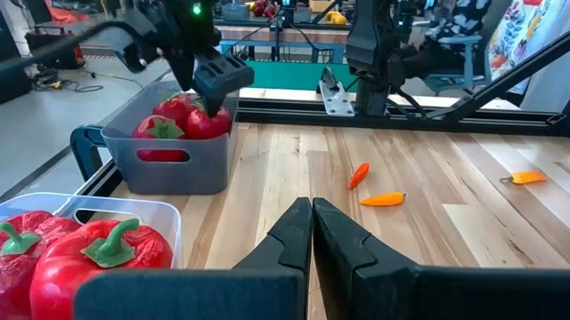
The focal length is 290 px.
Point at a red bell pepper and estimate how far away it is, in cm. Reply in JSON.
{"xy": [111, 244], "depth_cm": 17.6}
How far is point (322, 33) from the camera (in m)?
1.456
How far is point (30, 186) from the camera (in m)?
1.727
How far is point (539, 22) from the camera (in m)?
2.550
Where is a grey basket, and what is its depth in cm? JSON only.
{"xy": [199, 176], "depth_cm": 33.9}
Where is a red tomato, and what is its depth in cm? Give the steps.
Pixel: (205, 128)
Opposite edges: (186, 125), (231, 122)
Size in pixels = sqrt((231 - 186)^2 + (125 - 122)^2) = 45 px
Actual size ≈ 5.9 cm
Distance from the camera = focal length * actual size / size in pixels = 290 * 5.9 / 45 = 38.0 cm
